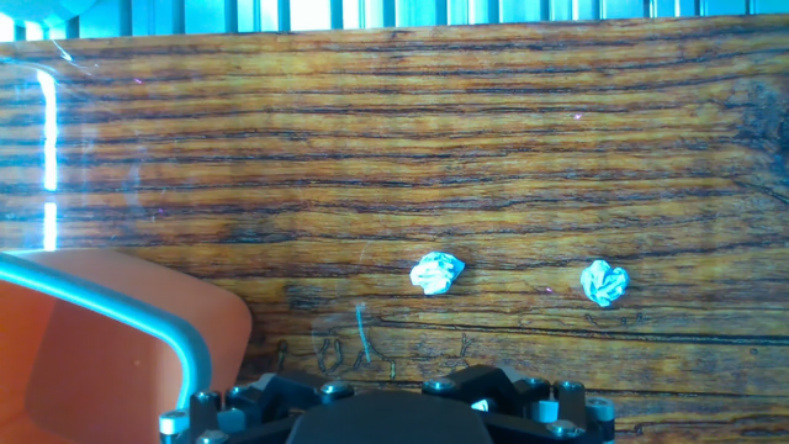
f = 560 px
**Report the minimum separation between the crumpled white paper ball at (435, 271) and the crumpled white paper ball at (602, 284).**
approx. 8.9 cm

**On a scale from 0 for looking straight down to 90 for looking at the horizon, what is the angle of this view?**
approx. 1°

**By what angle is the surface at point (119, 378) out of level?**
approx. 0°

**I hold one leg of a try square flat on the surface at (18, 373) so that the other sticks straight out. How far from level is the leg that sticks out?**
approx. 4°

